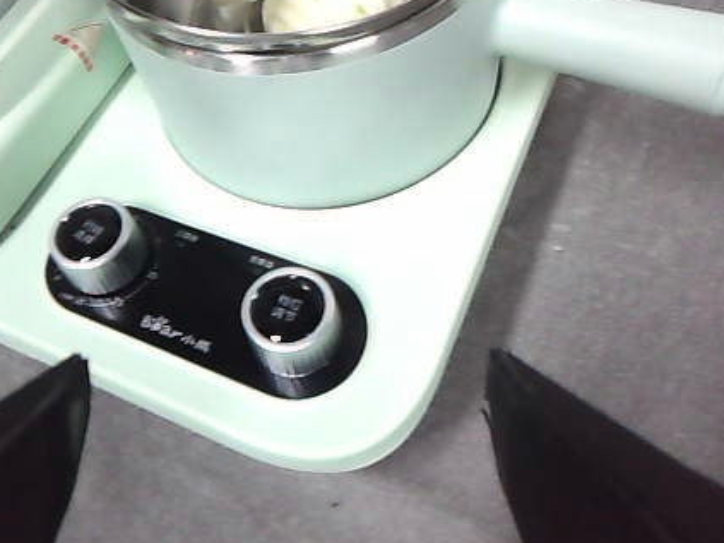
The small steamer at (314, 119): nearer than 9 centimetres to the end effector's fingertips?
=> nope
